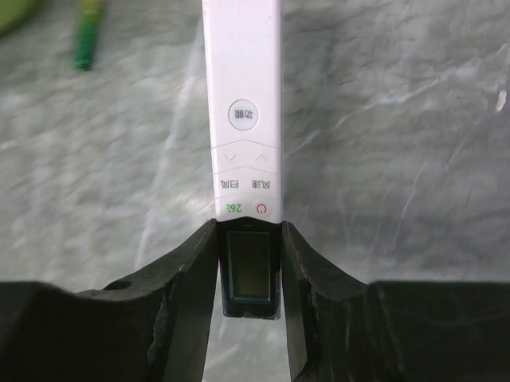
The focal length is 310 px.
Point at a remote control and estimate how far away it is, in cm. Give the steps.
Position in the image: (243, 119)
Edge pixels: (212, 160), (281, 158)
Apparent size = √((281 - 212)² + (160 - 158)²) = 69 px
Physical size ≈ 2.9 cm
Depth = focal length × physical size / apparent size = 310 × 2.9 / 69 = 13.0 cm
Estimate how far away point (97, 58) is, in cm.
20.3
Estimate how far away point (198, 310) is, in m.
0.101
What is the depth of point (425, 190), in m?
0.159
